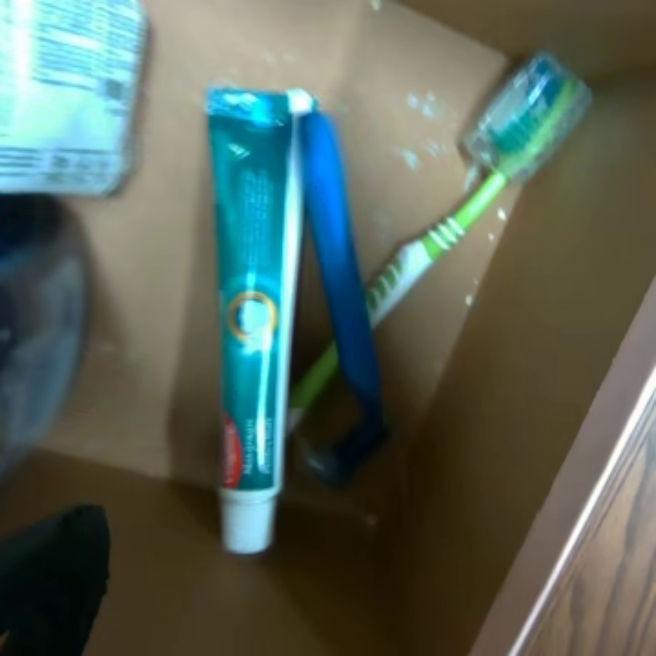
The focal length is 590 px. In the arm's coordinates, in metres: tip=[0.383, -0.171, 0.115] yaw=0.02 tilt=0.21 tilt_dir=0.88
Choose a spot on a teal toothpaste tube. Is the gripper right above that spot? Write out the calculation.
Teal toothpaste tube: at (256, 117)
Where the gripper would land: (337, 330)
Error right in the picture ≈ -0.025 m
Error up in the picture ≈ 0.070 m
Picture right, in the arm's axes = (cos(yaw), sin(yaw)) = (cos(0.02), sin(0.02)) = (1.000, 0.020)
Picture up, in the arm's axes = (-sin(yaw), cos(yaw)) = (-0.020, 1.000)
Move = error right · picture right + error up · picture up = -0.025 · (1.000, 0.020) + 0.070 · (-0.020, 1.000) = (-0.026, 0.070) m
Goal = tip + move = (0.383, -0.171) + (-0.026, 0.070) = (0.357, -0.101) m
Distance to move = √((-0.026)² + 0.070²) = 0.075 m
Lined up (within 0.02 m)? 0.075 ≥ 0.02, so no
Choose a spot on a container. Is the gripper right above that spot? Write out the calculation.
Container: at (409, 567)
Where the gripper would land: (337, 330)
Error right in the picture ≈ 0.021 m
Error up in the picture ≈ -0.072 m
Picture right, in the arm's axes = (cos(yaw), sin(yaw)) = (cos(0.02), sin(0.02)) = (1.000, 0.020)
Picture up, in the arm's axes = (-sin(yaw), cos(yaw)) = (-0.020, 1.000)
Move = error right · picture right + error up · picture up = 0.021 · (1.000, 0.020) + (-0.072) · (-0.020, 1.000) = (0.022, -0.072) m
Goal = tip + move = (0.383, -0.171) + (0.022, -0.072) = (0.405, -0.243) m
Distance to move = √(0.022² + (-0.072)²) = 0.075 m
Lined up (within 0.02 m)? 0.075 ≥ 0.02, so no
